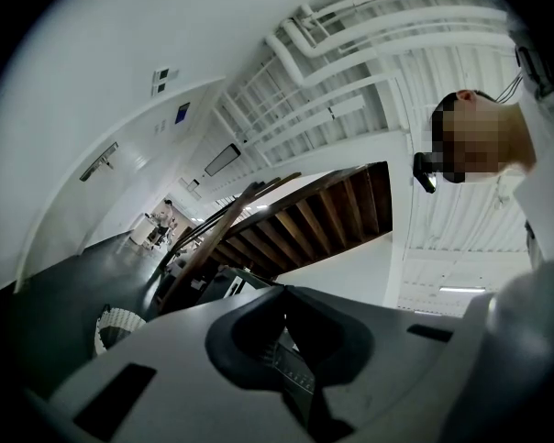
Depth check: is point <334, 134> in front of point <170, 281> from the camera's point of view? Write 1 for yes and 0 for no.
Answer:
1
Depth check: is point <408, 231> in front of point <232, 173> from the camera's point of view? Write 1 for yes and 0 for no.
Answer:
1
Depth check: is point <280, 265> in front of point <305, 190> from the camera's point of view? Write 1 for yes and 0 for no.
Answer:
0
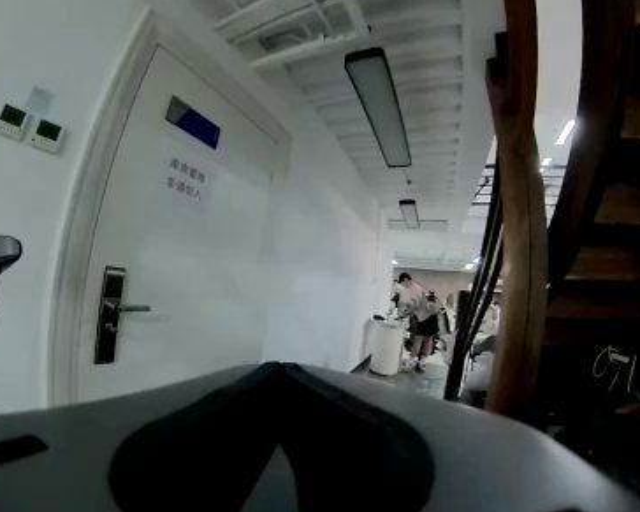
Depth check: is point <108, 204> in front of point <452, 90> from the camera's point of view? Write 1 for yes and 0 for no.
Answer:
1
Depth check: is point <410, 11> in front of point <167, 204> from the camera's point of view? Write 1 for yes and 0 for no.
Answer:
0
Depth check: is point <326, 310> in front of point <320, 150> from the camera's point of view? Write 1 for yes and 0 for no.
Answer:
0
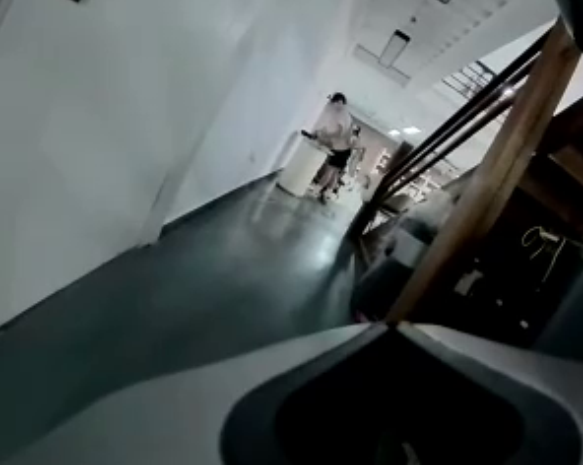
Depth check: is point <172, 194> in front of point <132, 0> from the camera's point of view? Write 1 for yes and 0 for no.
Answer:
0
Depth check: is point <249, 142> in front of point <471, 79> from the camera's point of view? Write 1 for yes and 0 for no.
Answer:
1
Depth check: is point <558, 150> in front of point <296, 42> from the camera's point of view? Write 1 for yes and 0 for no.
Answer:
1
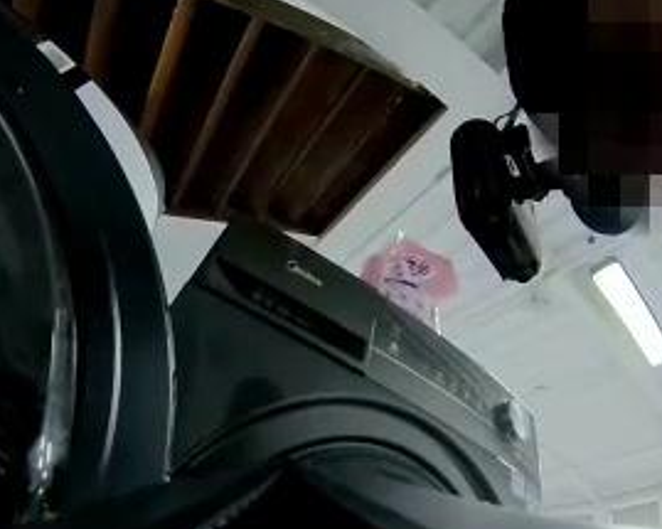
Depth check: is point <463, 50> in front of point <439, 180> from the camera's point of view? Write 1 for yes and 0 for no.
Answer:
1
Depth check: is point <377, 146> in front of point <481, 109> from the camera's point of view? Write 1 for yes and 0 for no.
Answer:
0
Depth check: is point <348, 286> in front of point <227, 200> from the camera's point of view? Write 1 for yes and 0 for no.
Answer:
1
